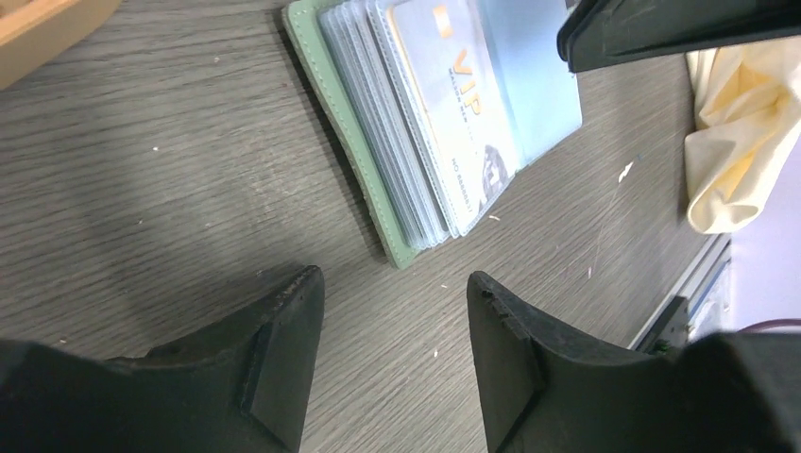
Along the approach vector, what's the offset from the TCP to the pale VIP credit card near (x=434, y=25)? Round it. 7 cm.
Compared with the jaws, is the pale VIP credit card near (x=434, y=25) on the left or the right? Right.
